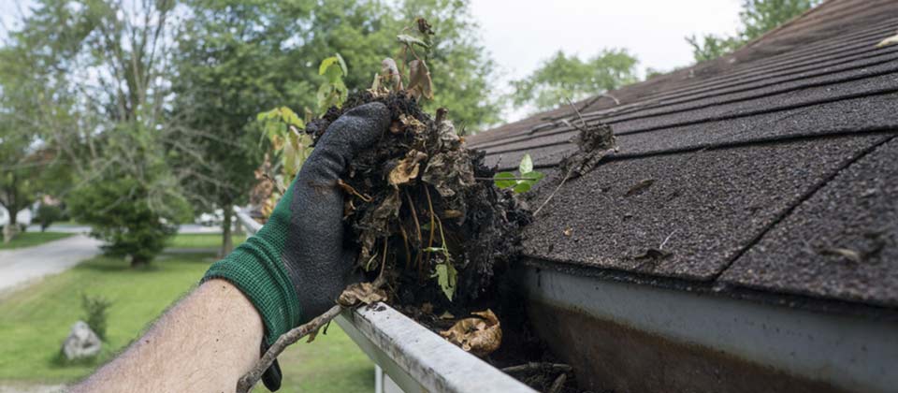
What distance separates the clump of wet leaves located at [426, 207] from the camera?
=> I'd say 58.0 centimeters.
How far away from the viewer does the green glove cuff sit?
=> 57.3 centimeters, roughly.
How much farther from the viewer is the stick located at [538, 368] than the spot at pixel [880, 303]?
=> 8.9 centimeters farther.
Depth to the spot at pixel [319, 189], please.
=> 58.2 centimeters.
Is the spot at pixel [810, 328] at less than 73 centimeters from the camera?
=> yes
